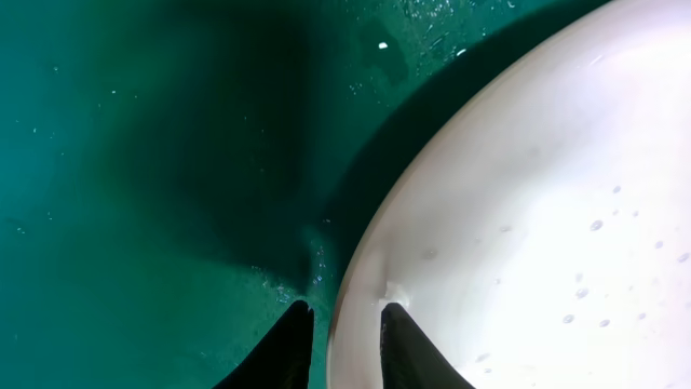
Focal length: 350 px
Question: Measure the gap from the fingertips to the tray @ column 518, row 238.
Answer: 5.5 cm

